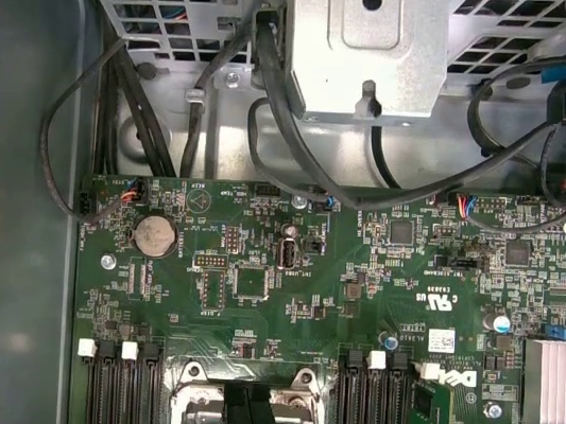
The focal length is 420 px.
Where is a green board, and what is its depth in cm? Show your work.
Position in the image: (267, 287)
Endpoints: (75, 318), (522, 341)
Apparent span = √((522 − 75)² + (341 − 318)²) = 448 px
Real span ≈ 22.4 cm
Depth = focal length × real span ÷ apparent span = 420 × 22.4 ÷ 448 = 21.0 cm
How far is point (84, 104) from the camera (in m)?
0.213
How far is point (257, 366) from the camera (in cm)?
20.9
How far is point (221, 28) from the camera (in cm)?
18.5
